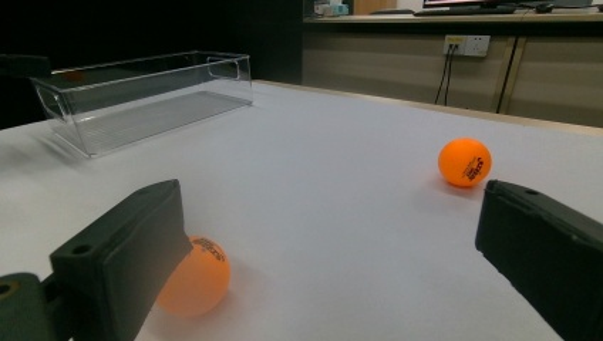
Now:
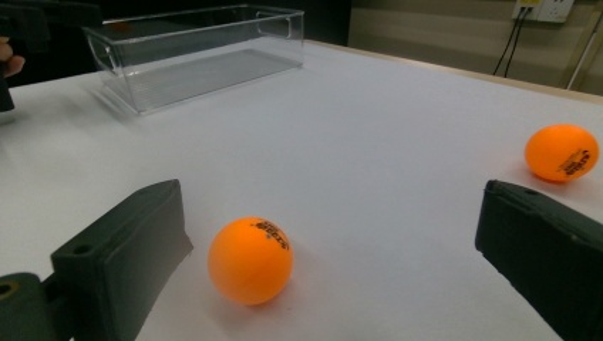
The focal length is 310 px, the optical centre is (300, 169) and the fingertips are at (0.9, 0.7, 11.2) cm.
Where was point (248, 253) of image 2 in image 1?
[184, 266]
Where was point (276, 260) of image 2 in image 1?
[212, 271]
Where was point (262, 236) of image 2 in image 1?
[198, 251]
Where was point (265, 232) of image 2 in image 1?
[200, 247]
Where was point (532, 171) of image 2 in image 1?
[446, 179]
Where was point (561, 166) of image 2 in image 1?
[464, 173]
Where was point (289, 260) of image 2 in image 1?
[226, 271]
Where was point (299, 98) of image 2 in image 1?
[248, 133]
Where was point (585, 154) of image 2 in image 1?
[479, 160]
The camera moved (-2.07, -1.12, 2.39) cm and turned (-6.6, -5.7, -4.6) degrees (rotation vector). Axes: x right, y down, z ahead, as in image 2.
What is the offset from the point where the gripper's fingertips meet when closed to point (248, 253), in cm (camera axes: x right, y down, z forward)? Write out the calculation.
In image 1: (184, 266)
Lens distortion: small
Corrected for the turn = (184, 266) rotated by (6.6, 5.7, 4.6) degrees = (215, 218)
Shift in y = 218 − 253 = -35 px
Pixels from centre = 218 − 169 = 49 px
Depth = (focal length × move down − pixels from centre × move ahead) ÷ shift = (310 × (-1.12) − 49 × 2.39) ÷ (-35) = (-347.2 − 117.11) ÷ (-35) = -464.31 ÷ (-35) = 13.3 cm
Right of the camera = (x − centre x) × depth ÷ focal length = (248 − 300) × 13.3 ÷ 310 = -2.2 cm
Down from the camera = (y − centre y) × depth ÷ focal length = (253 − 169) × 13.3 ÷ 310 = 3.6 cm
Offset = (right, down, depth) − fingertips = (-2.2, 3.6, 13.3) − (0.9, 0.7, 11.2) = (-3.1, 2.9, 2.1) cm
Between the fingers? no
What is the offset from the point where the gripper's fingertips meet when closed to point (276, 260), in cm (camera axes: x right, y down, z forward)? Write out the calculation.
In image 1: (212, 271)
Lens distortion: small
Corrected for the turn = (212, 271) rotated by (6.6, 5.7, 4.6) degrees = (240, 225)
Shift in x = 240 − 276 = -36 px
Pixels from centre = 240 − 300 = -60 px
Depth = (focal length × move right − pixels from centre × move ahead) ÷ shift = (310 × (-2.07) − (-60) × 2.39) ÷ (-36) = (-641.7 − (-143.4)) ÷ (-36) = -498.3 ÷ (-36) = 13.8 cm
Right of the camera = (x − centre x) × depth ÷ focal length = (276 − 300) × 13.8 ÷ 310 = -1.1 cm
Down from the camera = (y − centre y) × depth ÷ focal length = (260 − 169) × 13.8 ÷ 310 = 4.1 cm
Offset = (right, down, depth) − fingertips = (-1.1, 4.1, 13.8) − (0.9, 0.7, 11.2) = (-2.0, 3.4, 2.6) cm
Between the fingers? no
